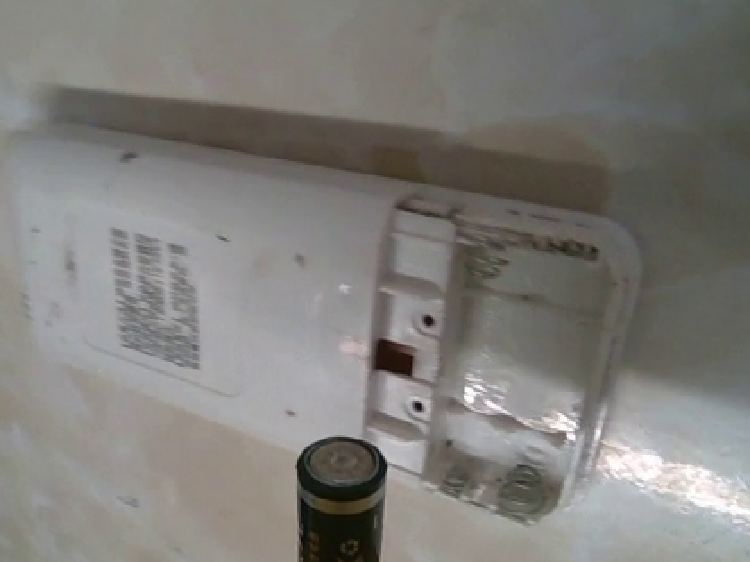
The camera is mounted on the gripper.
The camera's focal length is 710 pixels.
Pick the larger one by real-world size: the remote or the battery.
the remote
If the remote stays put, does the battery need a nudge closer to the camera or farther from the camera to meet it?
farther
For a robot that picked up the remote, which way would it carry it to reach the battery, left or right in the frame?
right
What vertical direction in the picture is the remote from the battery, up or down?
up
